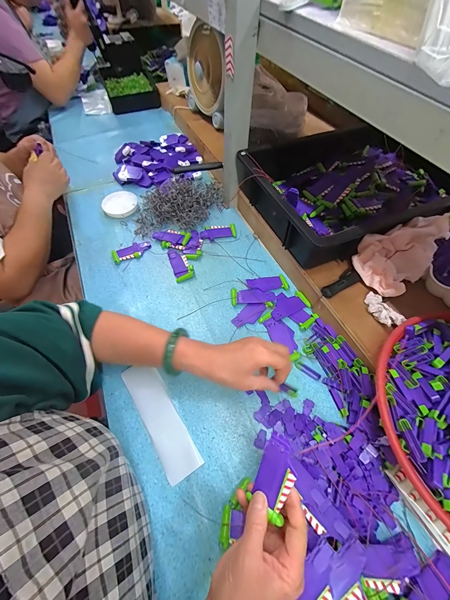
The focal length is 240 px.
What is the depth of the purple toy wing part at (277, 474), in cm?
25.4
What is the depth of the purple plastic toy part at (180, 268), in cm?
54.6
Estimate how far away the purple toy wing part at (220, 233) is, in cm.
59.7
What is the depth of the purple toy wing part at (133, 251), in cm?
56.3
